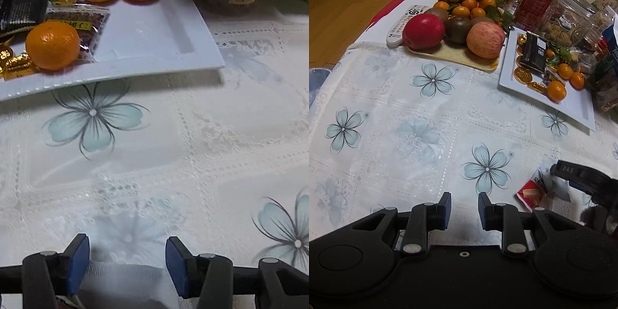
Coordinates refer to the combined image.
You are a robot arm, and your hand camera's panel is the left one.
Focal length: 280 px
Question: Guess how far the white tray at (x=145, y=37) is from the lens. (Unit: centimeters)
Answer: 25.1 cm

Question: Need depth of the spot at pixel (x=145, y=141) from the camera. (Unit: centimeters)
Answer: 21.0 cm

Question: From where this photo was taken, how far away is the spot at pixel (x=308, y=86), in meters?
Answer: 0.242 m

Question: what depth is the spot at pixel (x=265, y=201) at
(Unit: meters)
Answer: 0.195 m

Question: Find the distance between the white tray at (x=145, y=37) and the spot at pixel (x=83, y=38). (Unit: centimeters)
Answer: 5.8 cm

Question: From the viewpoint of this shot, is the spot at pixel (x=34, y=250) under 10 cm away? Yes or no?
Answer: no

